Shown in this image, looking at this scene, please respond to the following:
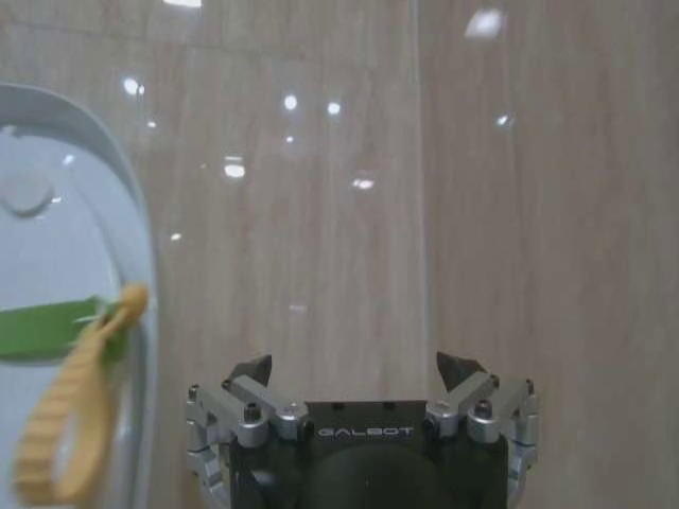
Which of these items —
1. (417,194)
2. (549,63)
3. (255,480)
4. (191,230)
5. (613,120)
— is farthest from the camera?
(417,194)

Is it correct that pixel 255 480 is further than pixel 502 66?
No

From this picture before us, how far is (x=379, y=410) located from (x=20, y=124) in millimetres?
366

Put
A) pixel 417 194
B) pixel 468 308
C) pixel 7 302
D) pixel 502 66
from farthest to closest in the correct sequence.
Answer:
pixel 417 194
pixel 468 308
pixel 502 66
pixel 7 302

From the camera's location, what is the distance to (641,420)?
0.730ft

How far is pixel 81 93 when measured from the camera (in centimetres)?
55.4

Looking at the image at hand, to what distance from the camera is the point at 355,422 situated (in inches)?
5.20

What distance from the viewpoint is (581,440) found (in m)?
0.267

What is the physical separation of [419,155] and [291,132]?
0.229m

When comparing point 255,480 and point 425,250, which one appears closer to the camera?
point 255,480

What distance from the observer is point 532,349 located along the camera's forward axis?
327 millimetres

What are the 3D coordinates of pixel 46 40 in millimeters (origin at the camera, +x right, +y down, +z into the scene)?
(-489, -269, 558)

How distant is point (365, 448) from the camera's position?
4.55 inches

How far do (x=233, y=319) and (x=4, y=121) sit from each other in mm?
313

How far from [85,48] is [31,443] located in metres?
0.605

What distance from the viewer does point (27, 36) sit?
555 millimetres

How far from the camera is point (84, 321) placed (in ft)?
0.675

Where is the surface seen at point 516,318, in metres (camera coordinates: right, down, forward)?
(0.173, 0.044, 0.352)

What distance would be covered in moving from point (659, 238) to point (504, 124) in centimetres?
19.5

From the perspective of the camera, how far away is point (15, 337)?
0.669 feet

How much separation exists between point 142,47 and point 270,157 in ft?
0.843

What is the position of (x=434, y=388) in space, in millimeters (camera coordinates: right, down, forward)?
(145, 157, 566)

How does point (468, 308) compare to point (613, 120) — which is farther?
point (468, 308)
